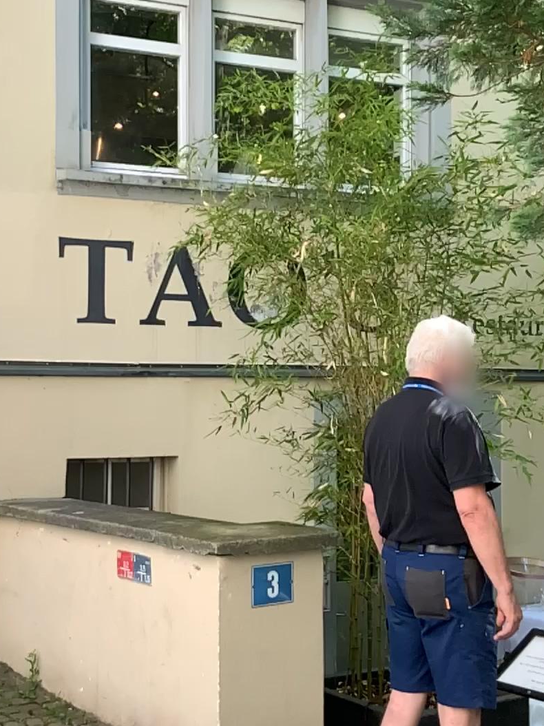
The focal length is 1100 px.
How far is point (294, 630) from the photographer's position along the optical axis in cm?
443

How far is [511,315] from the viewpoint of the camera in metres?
5.05

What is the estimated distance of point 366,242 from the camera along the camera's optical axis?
4.86m

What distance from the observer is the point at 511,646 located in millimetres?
3544

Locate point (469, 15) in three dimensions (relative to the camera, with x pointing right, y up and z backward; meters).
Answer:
(0.41, 0.73, -2.32)

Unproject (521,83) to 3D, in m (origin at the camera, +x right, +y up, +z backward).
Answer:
(0.54, 0.61, -2.41)

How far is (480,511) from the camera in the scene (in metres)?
3.39

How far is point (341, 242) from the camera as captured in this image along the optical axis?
493cm

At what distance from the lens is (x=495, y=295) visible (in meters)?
4.97

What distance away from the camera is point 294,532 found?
452cm

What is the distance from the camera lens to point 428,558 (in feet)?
11.4
